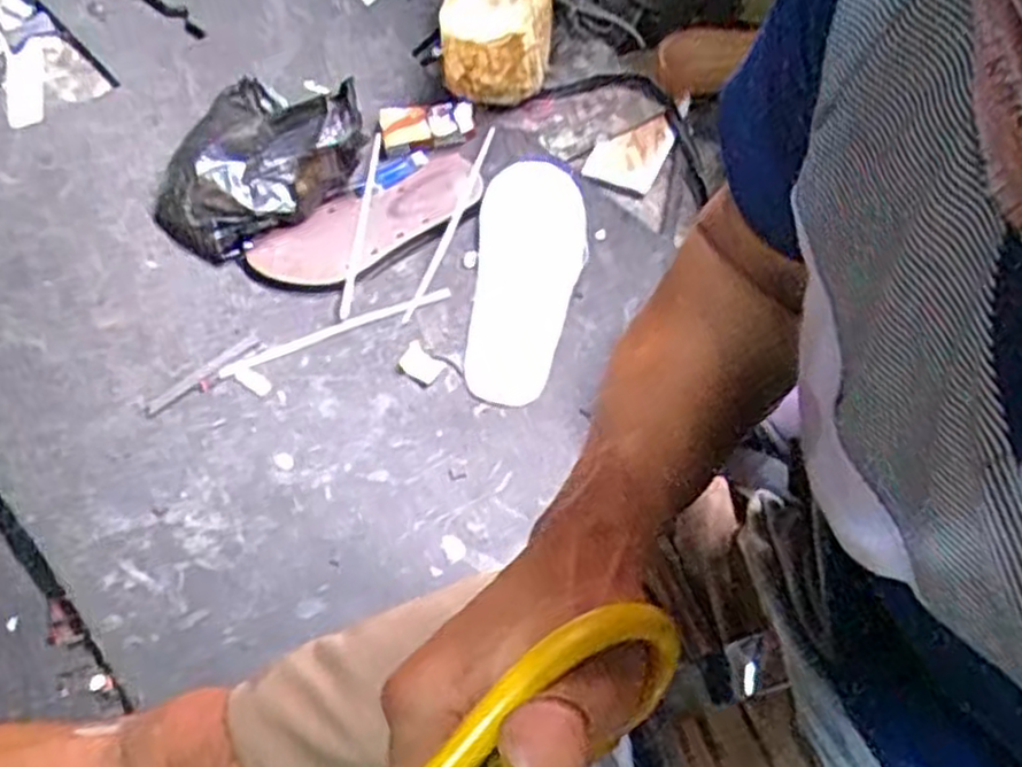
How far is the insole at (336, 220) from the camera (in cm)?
90.5
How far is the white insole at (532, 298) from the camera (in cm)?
87.6
